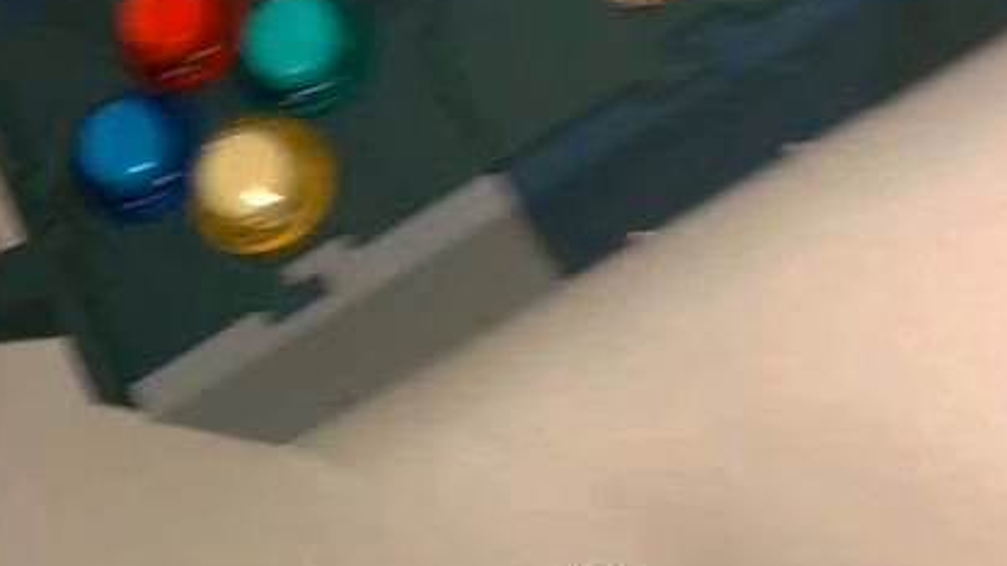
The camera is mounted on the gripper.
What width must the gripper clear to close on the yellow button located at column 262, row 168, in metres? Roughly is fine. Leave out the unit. 0.03
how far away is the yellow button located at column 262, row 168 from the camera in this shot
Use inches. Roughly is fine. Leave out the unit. 9
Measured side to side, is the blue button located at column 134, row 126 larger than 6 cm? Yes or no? no
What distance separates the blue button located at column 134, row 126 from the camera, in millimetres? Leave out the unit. 236
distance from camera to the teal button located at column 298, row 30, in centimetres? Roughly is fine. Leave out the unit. 23
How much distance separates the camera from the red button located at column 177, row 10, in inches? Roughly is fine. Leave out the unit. 9
